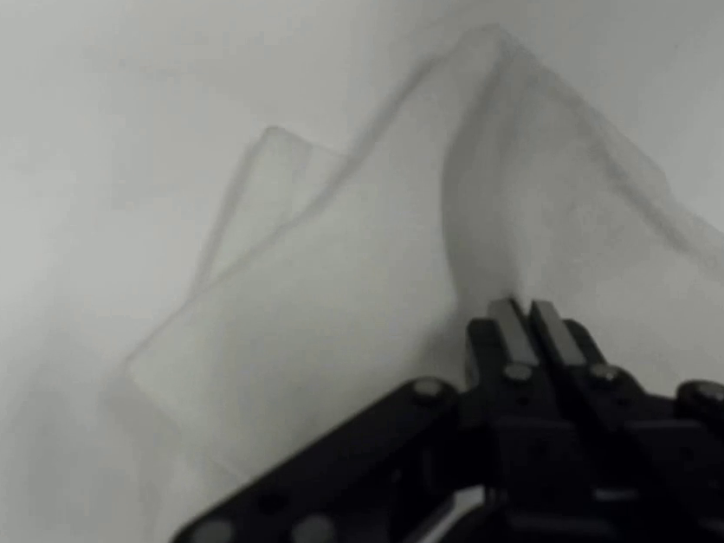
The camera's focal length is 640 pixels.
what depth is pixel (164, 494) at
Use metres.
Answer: 0.20
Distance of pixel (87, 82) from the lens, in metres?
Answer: 0.21
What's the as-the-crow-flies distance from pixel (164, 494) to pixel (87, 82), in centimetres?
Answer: 13
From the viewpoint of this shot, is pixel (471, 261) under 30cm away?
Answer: Yes.
